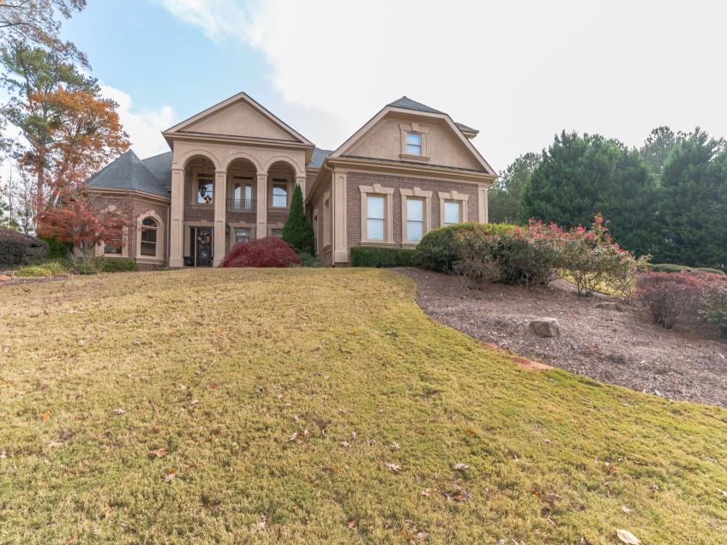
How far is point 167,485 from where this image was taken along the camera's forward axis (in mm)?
2790

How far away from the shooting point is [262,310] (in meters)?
7.00

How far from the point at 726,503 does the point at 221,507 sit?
3891 mm

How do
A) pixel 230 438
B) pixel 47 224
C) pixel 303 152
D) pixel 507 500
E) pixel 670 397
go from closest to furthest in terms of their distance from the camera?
pixel 507 500 → pixel 230 438 → pixel 670 397 → pixel 47 224 → pixel 303 152

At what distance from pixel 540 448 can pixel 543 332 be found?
3265mm

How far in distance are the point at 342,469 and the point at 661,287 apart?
26.8ft

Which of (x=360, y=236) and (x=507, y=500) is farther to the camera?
(x=360, y=236)

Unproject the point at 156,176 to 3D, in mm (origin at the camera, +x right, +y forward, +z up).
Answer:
(-11861, 21076, 5471)

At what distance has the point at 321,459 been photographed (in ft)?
10.2

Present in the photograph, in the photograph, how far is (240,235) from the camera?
20923mm

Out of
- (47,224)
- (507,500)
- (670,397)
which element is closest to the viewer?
(507,500)

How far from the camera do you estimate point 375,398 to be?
4.12m

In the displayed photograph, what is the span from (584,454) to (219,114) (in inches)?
786

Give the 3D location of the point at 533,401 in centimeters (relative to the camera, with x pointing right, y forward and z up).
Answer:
(196, 428, -149)

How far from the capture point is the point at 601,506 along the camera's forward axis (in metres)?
2.77

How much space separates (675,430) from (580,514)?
213 centimetres

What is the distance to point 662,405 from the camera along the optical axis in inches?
176

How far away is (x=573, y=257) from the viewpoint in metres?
9.59

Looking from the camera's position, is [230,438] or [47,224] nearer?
[230,438]

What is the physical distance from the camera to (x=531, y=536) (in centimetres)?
248

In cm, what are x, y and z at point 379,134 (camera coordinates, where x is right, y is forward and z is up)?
(63, 1527, 565)

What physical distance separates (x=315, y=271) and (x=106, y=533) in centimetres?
913

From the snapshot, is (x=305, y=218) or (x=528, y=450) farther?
(x=305, y=218)
